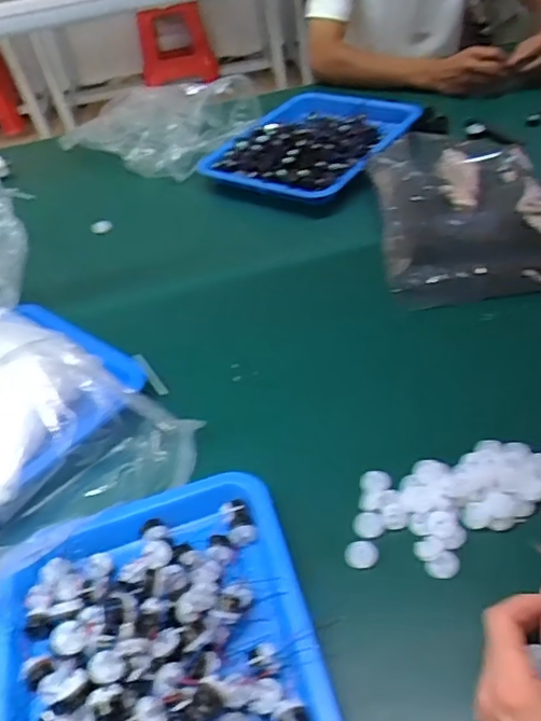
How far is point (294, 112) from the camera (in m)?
1.002
